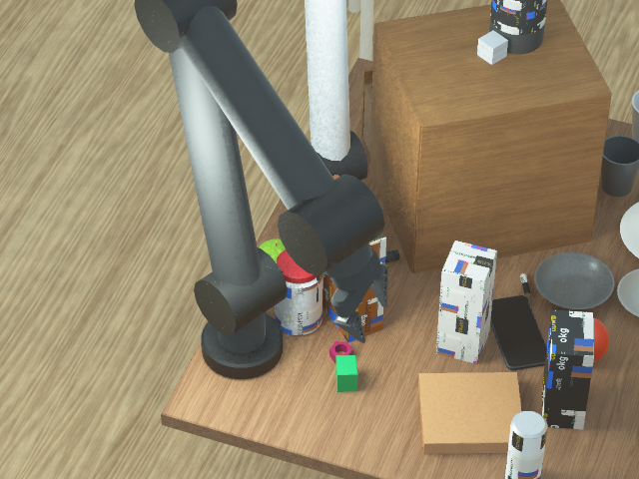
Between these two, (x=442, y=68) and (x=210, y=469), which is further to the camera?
(x=210, y=469)

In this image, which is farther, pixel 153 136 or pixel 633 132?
pixel 153 136

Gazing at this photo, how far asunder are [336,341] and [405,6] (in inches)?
77.43

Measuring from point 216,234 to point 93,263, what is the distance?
1.418m

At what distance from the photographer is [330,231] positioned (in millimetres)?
2766

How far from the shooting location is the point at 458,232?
134.61 inches

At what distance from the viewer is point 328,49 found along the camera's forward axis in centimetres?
324.7

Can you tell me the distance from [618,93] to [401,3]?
1.967ft

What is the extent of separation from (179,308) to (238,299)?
4.102ft

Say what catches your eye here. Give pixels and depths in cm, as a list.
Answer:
- jar [299, 298]: 329.5 cm
- box [568, 368]: 313.2 cm

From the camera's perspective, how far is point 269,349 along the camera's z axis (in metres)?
3.294

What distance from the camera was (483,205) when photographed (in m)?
3.390

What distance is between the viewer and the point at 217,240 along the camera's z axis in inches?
123.73

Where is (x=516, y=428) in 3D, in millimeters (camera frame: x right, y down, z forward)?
(287, 276, 3055)

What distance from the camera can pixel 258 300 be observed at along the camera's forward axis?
320.5 centimetres

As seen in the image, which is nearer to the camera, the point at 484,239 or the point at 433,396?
the point at 433,396

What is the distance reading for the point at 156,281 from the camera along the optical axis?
14.683ft

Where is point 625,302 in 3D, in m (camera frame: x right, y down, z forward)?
(0.497, 0.103, 3.403)
